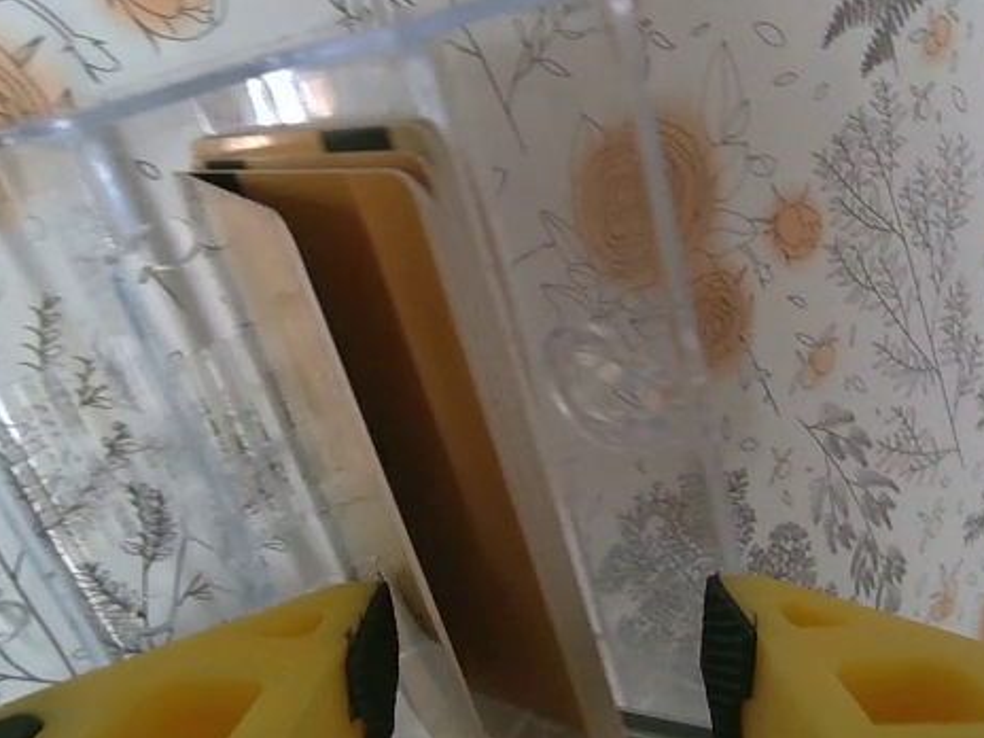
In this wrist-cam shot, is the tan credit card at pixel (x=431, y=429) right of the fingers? No.
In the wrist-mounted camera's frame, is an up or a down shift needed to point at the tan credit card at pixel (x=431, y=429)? up
